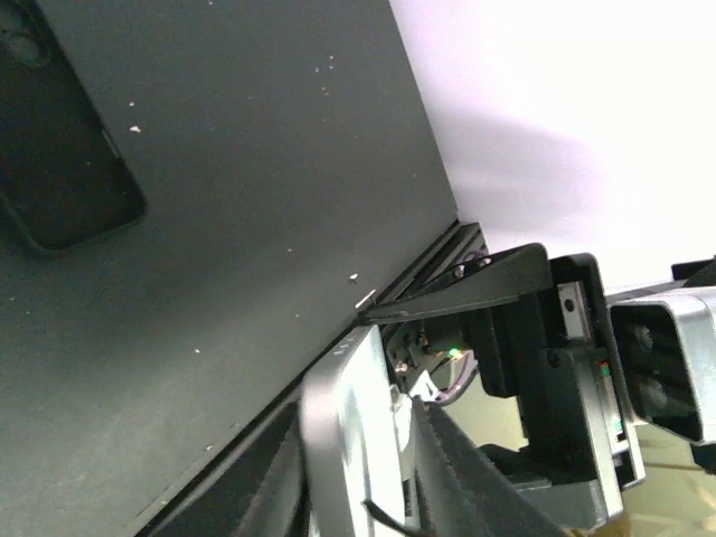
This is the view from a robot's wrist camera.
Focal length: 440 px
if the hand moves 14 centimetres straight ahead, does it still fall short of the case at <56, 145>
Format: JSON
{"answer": true}
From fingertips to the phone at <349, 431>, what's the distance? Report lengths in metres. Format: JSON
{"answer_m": 0.006}
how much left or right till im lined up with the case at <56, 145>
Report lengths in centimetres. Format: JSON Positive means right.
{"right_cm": -18.5}
